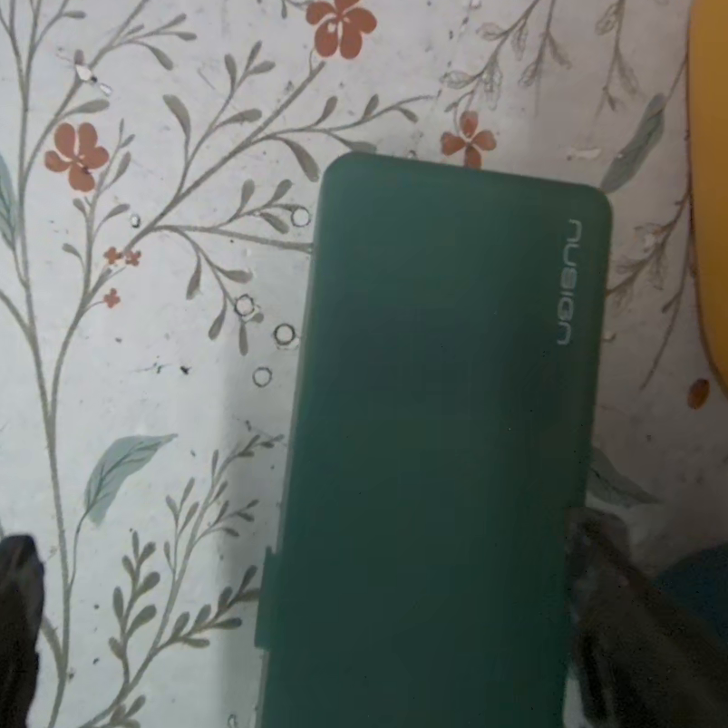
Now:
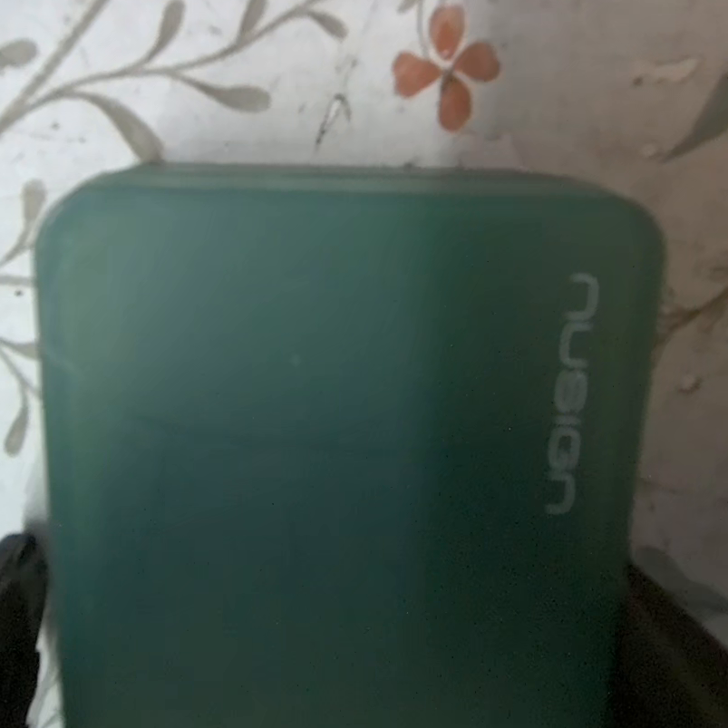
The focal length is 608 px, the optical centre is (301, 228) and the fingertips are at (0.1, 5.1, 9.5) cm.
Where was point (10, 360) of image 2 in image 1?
[220, 280]
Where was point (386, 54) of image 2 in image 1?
[437, 132]
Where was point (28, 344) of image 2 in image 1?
[232, 271]
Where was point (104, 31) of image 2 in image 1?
[296, 108]
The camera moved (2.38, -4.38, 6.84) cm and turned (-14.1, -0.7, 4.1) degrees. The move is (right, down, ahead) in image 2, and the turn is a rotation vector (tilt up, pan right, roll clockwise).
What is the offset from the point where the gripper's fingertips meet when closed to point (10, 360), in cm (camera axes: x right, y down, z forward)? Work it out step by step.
In image 1: (220, 280)
Lens distortion: small
With the camera's turn undone = (220, 280) rotated by (14.1, 0.7, -4.1) degrees = (225, 135)
Shift in y = 135 - 360 = -225 px
Pixels from centre = 135 - 228 = -93 px
Depth = (focal length * move down - pixels from centre * move ahead) / shift = (608 * (-4.38) - (-93) * 6.84) / (-225) = (-2663.04 - (-636.12)) / (-225) = -2026.92 / (-225) = 9.0 cm
Right of the camera = (x - centre x) * depth / focal length = (10 - 301) * 9.0 / 608 = -4.3 cm
Down from the camera = (y - centre y) * depth / focal length = (360 - 228) * 9.0 / 608 = 2.0 cm
From the fingertips = (right, down, depth) - fingertips = (-4.3, 2.0, 9.0) - (0.1, 5.1, 9.5) = (-4.4, -3.1, -0.5) cm
Would the fingertips close on that exact spot? no
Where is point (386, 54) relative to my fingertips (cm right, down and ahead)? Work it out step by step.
In image 1: (437, 132)
Lens distortion: small
With the camera's turn undone = (437, 132) rotated by (14.1, 0.7, -4.1) degrees = (442, -42)
Shift in y = -42 - 54 = -96 px
Pixels from centre = -42 - 228 = -270 px
Depth = (focal length * move down - pixels from centre * move ahead) / shift = (608 * (-4.38) - (-270) * 6.84) / (-96) = (-2663.04 - (-1846.8)) / (-96) = -816.24 / (-96) = 8.5 cm
Right of the camera ~ 1.2 cm
Down from the camera ~ -2.2 cm
From the fingertips = (right, down, depth) - fingertips = (1.2, -2.2, 8.5) - (0.1, 5.1, 9.5) = (1.1, -7.3, -1.0) cm
Would the fingertips close on that exact spot? no
